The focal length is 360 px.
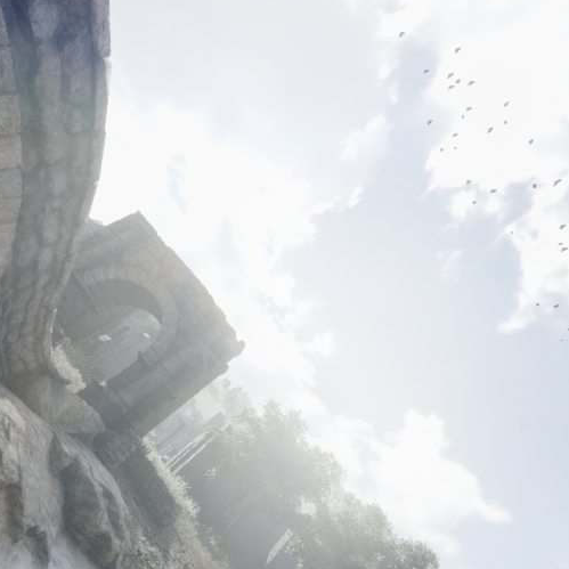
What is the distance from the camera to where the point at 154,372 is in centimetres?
1389

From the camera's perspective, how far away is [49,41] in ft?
10.1

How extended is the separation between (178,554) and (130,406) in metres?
5.35

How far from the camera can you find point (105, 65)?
11.4ft

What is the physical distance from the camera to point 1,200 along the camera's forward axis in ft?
12.6

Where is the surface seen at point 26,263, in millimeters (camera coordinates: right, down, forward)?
(-3323, -227, 4939)

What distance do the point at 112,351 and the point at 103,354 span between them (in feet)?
4.08

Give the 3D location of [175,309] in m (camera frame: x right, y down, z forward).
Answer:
(-4.51, 1.14, 15.31)

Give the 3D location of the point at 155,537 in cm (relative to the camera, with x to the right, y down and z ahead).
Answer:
(-417, 825, 1136)

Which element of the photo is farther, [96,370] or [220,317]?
[96,370]

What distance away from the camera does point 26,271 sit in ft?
16.6

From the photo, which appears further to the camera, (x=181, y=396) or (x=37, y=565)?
(x=181, y=396)

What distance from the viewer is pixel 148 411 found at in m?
13.5

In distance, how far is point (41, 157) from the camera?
3.83 meters

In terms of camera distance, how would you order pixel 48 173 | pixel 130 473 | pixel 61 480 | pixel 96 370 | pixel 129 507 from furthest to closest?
pixel 96 370, pixel 130 473, pixel 129 507, pixel 61 480, pixel 48 173

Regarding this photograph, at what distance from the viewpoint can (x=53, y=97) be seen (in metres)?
3.43

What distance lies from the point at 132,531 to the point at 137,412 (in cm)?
405

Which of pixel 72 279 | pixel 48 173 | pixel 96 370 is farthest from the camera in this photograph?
pixel 96 370

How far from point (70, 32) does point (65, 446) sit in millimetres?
7412

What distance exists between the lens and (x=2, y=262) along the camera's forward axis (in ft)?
14.9

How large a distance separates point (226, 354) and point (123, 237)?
6.57m

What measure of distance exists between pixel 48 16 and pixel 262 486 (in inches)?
829
